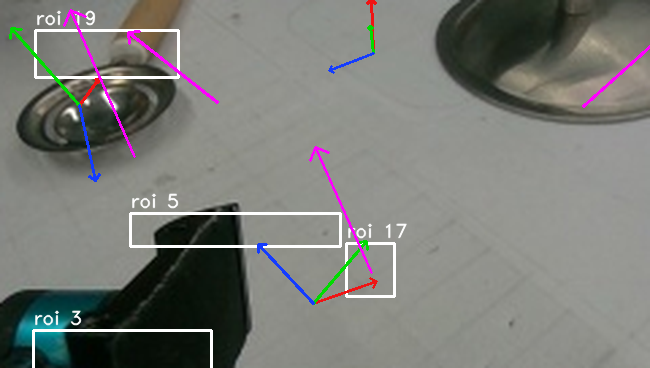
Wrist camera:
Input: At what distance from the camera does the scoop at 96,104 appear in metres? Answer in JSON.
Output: {"value_m": 0.313}
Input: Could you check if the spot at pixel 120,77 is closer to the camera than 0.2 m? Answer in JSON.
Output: {"value": false}
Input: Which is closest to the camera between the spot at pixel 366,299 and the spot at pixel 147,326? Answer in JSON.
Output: {"value": "spot at pixel 147,326"}
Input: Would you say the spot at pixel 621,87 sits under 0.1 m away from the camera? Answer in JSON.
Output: {"value": false}
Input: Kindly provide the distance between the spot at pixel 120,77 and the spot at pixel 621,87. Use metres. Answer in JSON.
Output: {"value_m": 0.250}
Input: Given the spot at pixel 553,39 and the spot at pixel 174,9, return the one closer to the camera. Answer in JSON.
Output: {"value": "spot at pixel 553,39"}
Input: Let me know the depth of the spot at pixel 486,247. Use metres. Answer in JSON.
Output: {"value_m": 0.219}
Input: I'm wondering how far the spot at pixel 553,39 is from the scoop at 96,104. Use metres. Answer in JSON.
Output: {"value_m": 0.236}
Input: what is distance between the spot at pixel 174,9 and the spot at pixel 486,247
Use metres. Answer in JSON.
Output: {"value_m": 0.257}
